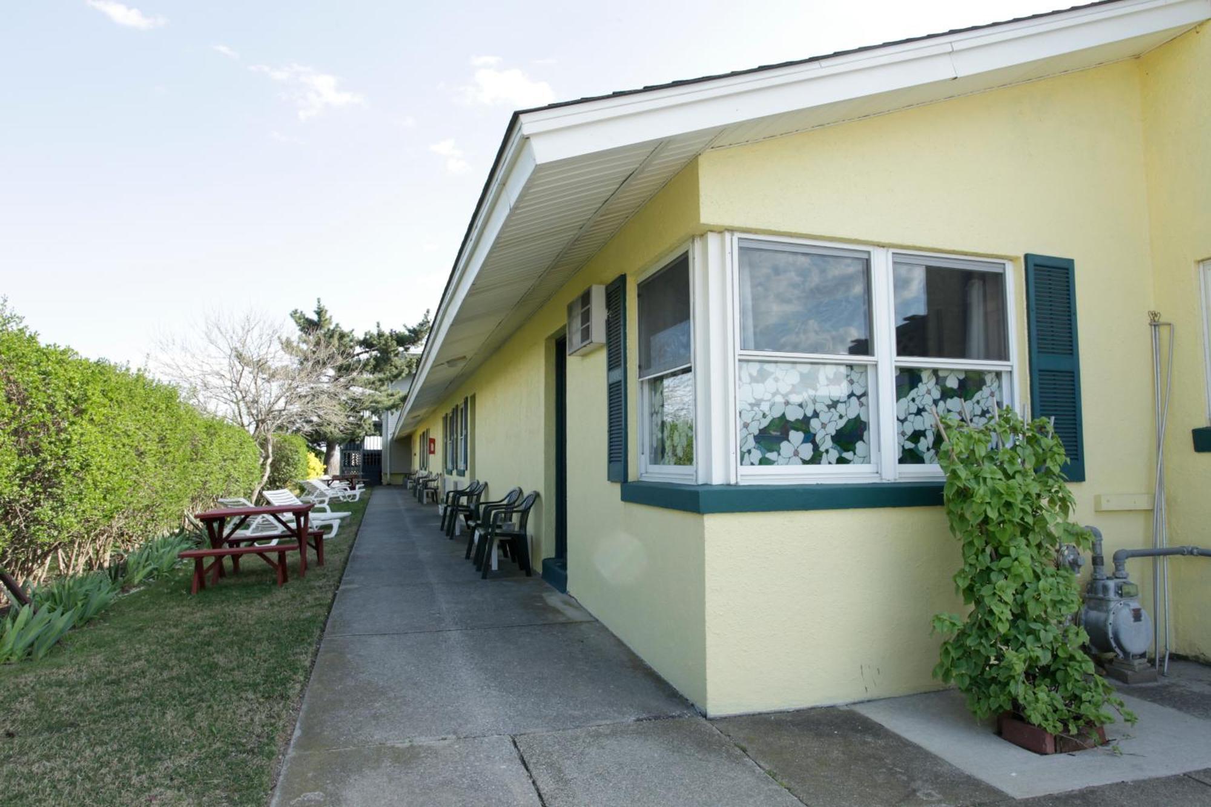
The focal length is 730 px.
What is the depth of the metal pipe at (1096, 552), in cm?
423.8
